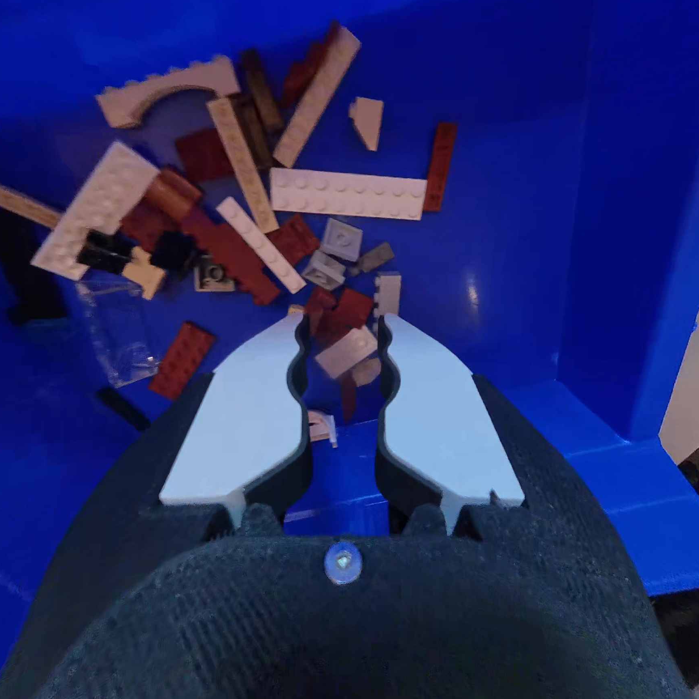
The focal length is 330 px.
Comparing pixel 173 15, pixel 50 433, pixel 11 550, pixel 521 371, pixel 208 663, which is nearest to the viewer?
pixel 208 663

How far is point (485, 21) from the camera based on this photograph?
0.113m

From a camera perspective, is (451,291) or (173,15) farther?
(451,291)

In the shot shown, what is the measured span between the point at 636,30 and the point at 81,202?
205 mm

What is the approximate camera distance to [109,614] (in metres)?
0.045

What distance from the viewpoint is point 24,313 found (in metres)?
0.147

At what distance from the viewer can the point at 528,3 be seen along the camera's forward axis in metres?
0.111

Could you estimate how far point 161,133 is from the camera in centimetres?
12.3

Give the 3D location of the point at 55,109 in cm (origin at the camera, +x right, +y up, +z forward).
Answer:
(-10.7, 8.8, 11.5)

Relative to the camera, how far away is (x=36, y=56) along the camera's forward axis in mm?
87

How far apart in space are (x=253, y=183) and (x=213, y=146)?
18 mm

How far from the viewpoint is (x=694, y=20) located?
0.293 ft

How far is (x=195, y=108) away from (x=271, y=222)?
48 mm

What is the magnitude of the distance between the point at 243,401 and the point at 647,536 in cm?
16.2

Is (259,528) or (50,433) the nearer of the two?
(259,528)

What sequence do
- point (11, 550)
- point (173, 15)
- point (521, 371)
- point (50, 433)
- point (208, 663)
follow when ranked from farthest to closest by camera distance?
point (521, 371), point (50, 433), point (11, 550), point (173, 15), point (208, 663)

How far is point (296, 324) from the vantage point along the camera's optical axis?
0.116 metres

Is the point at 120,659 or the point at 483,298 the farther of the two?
the point at 483,298

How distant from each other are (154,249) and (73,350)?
0.254 feet

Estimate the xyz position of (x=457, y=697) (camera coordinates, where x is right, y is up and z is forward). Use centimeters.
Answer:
(1.3, -4.0, 4.0)

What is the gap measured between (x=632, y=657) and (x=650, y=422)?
0.146m

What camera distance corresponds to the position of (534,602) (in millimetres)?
47

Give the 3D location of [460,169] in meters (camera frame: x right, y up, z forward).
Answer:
(0.047, 0.077, 0.137)
